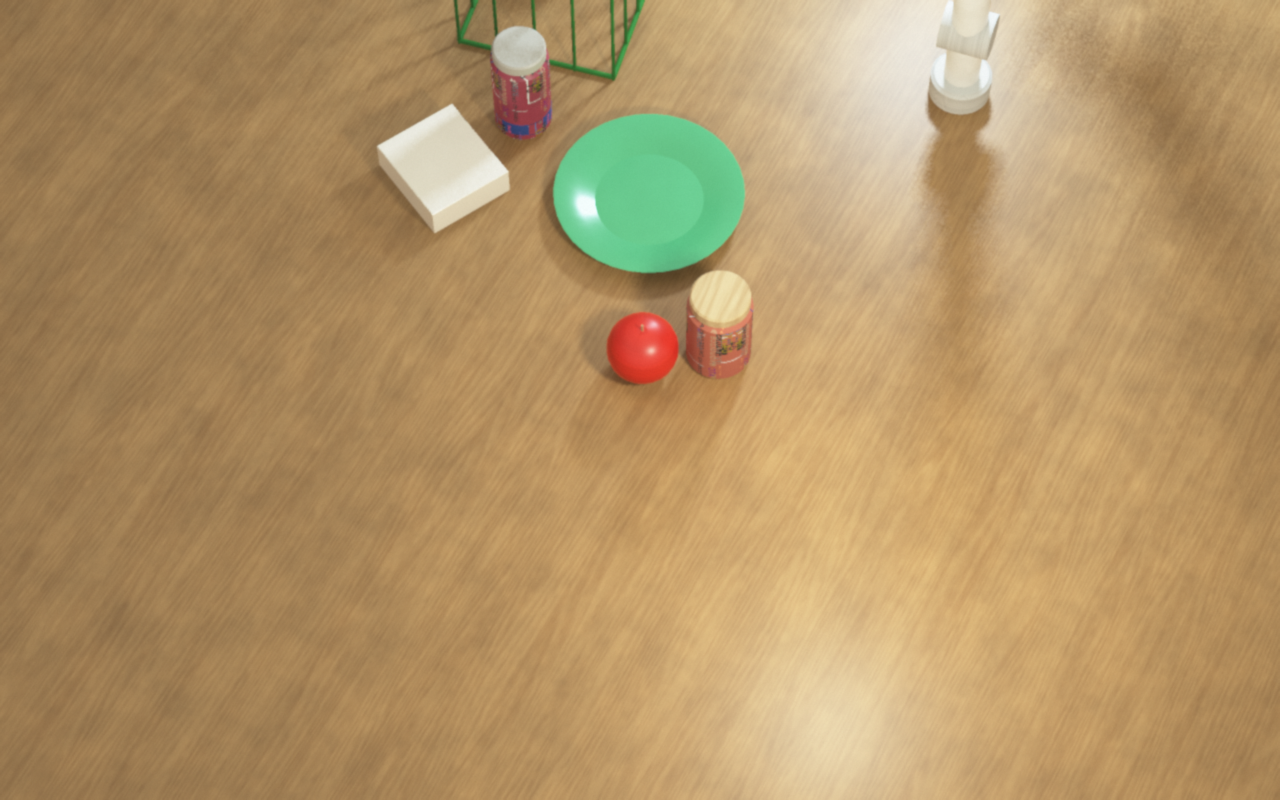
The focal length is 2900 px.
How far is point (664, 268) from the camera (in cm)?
311.0
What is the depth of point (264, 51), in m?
3.281
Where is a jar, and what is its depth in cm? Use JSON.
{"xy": [719, 324], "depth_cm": 296.6}
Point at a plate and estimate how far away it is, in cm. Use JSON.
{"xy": [649, 193], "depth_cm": 317.6}
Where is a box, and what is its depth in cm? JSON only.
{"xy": [443, 168], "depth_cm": 315.5}
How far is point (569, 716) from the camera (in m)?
2.868
